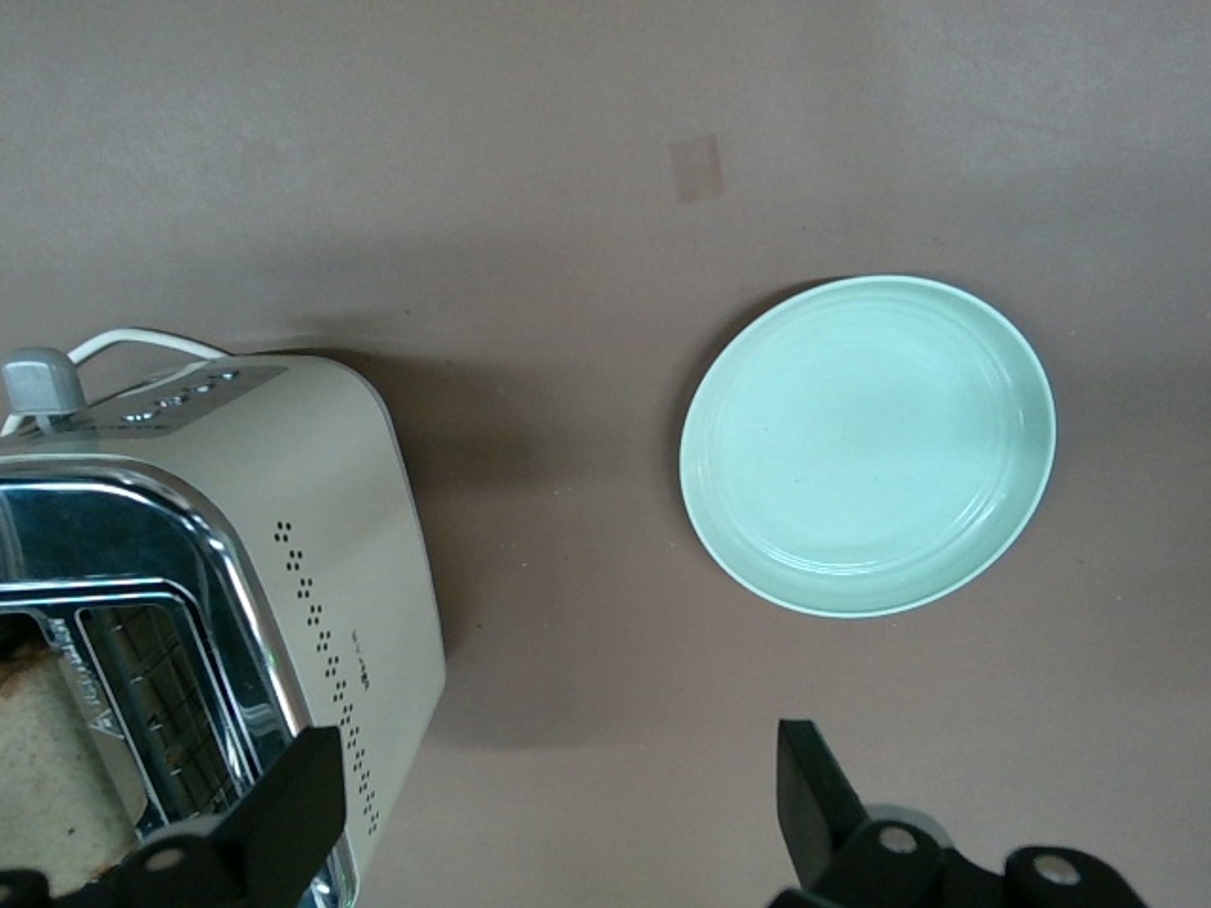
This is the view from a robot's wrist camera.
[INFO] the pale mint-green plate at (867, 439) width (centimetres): 19.8
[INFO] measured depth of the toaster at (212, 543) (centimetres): 25.8
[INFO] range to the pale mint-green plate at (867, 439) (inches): 16.1
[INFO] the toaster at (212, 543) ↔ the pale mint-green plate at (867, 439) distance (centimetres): 32.4
